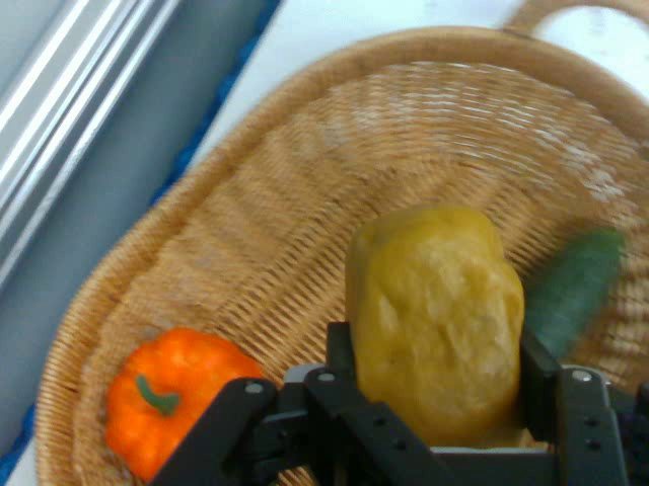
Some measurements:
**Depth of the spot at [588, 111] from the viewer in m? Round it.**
The camera is 0.34m from the spot at [588, 111].

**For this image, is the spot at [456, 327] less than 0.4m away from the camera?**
Yes.

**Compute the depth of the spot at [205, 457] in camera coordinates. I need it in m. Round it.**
Approximately 0.11m.

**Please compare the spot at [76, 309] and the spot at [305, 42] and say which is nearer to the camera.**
the spot at [76, 309]

